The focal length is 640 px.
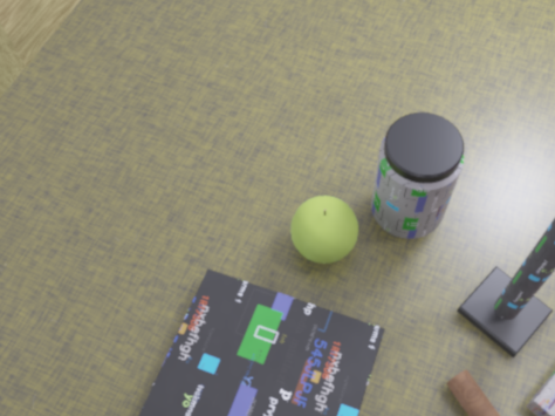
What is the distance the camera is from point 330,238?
0.65 metres

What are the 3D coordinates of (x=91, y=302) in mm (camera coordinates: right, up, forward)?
(-200, -102, 696)

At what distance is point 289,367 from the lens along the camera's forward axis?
625mm

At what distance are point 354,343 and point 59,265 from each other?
33.8cm

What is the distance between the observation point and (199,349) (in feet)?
2.10

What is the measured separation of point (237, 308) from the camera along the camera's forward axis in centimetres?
65.8

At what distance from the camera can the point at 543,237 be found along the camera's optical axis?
1.676 feet

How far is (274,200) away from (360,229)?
105 mm

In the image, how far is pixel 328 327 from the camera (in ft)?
2.11

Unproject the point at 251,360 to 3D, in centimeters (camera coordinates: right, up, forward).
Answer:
(-2.6, -15.0, 63.1)

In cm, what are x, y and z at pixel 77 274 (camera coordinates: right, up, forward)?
(-22.0, -7.4, 71.3)

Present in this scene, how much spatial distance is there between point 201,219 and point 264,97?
18.7 centimetres

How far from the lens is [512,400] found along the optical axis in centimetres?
62.3

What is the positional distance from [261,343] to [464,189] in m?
0.30

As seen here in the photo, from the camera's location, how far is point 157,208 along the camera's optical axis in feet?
2.46

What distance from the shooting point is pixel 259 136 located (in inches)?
31.11
